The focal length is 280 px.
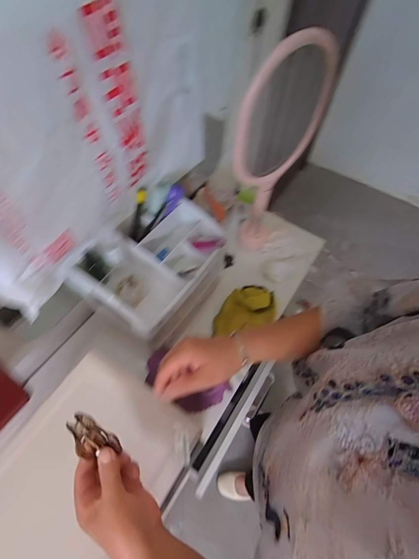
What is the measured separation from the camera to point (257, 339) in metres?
0.39

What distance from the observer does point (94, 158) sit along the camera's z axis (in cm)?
42.5

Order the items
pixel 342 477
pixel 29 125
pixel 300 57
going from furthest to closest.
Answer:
pixel 300 57
pixel 29 125
pixel 342 477

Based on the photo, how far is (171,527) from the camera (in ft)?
3.63

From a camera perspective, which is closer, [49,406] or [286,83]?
[49,406]

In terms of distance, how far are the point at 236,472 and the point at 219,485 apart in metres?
0.08

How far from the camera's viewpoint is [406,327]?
0.28 meters

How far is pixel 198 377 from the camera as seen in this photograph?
1.176 ft

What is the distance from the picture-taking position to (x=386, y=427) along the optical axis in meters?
0.24

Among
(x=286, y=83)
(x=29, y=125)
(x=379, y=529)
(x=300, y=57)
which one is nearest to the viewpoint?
(x=379, y=529)

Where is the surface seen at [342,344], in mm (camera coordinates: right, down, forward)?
(173, 85, 365)

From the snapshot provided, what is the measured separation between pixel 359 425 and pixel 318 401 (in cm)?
6.8

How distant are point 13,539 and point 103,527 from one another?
21.0 cm

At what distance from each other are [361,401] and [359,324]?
154 millimetres

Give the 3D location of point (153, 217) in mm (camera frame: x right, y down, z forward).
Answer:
(-117, -130, 593)

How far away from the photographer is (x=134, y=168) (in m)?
0.52

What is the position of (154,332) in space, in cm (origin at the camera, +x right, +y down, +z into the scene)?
(-10.5, 10.1, 53.9)

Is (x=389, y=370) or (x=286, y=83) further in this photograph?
(x=286, y=83)

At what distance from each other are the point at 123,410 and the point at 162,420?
0.213 feet

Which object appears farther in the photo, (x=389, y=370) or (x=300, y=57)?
(x=300, y=57)

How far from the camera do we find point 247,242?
0.80 m

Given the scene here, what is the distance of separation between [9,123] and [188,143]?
413 mm

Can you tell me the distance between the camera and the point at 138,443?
42.5cm
